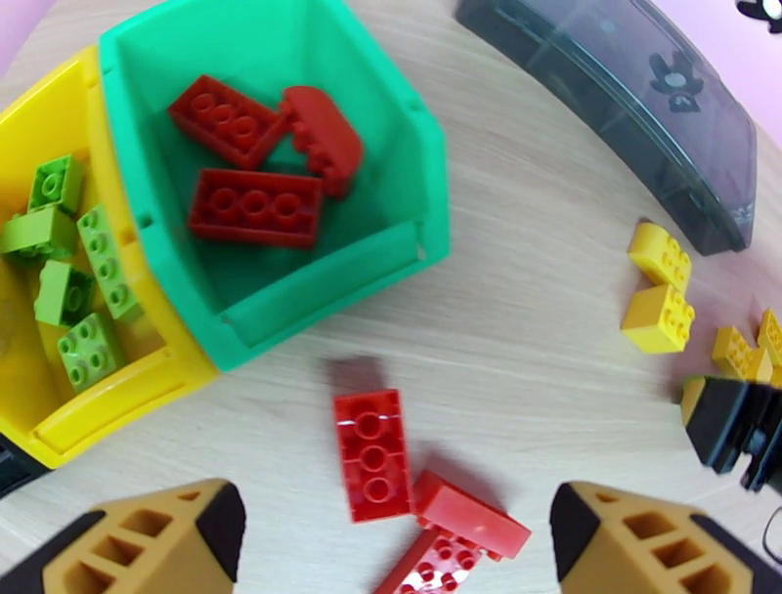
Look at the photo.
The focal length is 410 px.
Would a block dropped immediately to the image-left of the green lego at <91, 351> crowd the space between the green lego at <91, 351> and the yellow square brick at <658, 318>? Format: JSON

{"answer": "no"}

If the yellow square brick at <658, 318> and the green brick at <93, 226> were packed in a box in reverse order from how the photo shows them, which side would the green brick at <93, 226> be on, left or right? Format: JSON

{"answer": "right"}

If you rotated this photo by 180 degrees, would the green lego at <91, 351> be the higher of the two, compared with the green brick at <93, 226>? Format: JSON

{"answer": "yes"}

